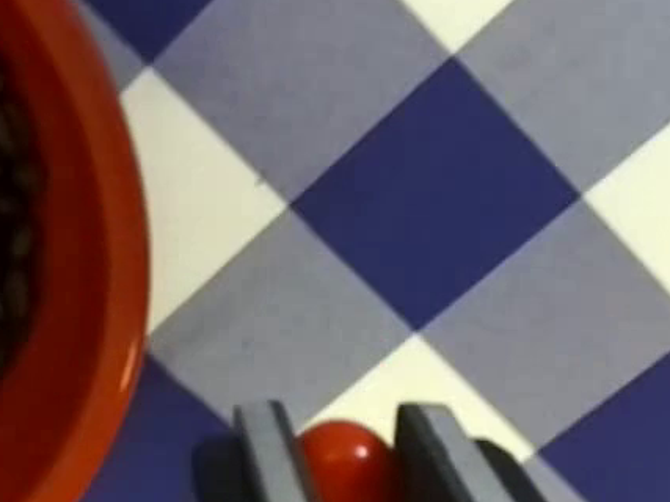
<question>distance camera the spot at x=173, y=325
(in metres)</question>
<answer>roughly 0.242 metres</answer>
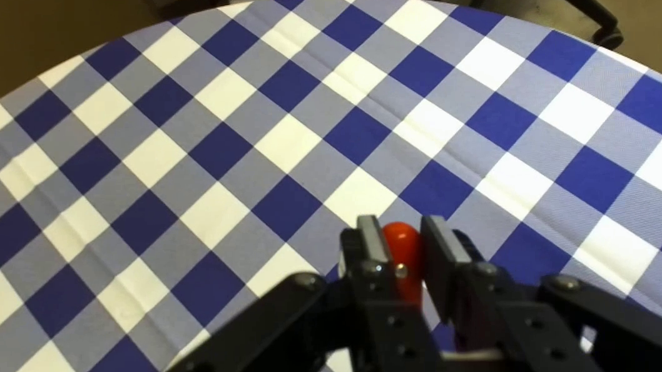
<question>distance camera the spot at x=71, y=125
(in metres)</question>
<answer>roughly 0.435 metres</answer>
